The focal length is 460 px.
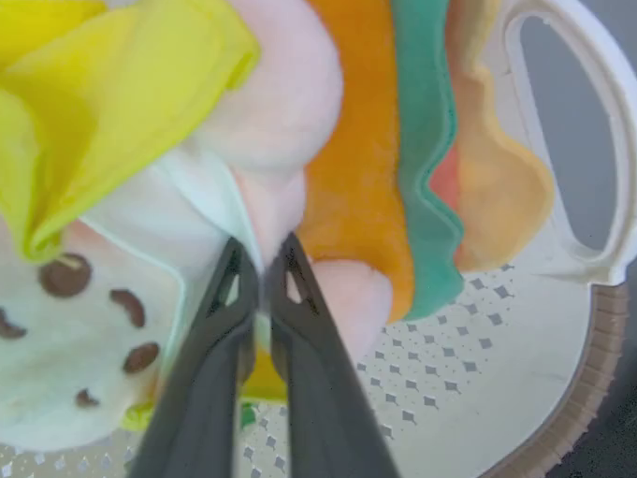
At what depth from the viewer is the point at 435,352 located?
9.71 inches

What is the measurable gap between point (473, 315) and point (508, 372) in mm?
35

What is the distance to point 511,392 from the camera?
0.677ft

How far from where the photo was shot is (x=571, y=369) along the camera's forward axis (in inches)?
7.60

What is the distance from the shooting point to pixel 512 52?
181 mm

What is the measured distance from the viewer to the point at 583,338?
0.192 metres

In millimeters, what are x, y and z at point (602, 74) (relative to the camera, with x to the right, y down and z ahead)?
(97, -56, 160)

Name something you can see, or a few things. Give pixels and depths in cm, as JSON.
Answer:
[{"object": "basket", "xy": [632, 136], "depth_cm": 16.0}]

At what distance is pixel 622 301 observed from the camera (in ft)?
0.606

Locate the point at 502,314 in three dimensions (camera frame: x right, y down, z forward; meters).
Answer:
(0.086, 0.036, 0.226)

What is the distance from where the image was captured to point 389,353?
261 millimetres

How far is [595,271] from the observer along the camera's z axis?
186mm

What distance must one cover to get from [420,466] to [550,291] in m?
0.092
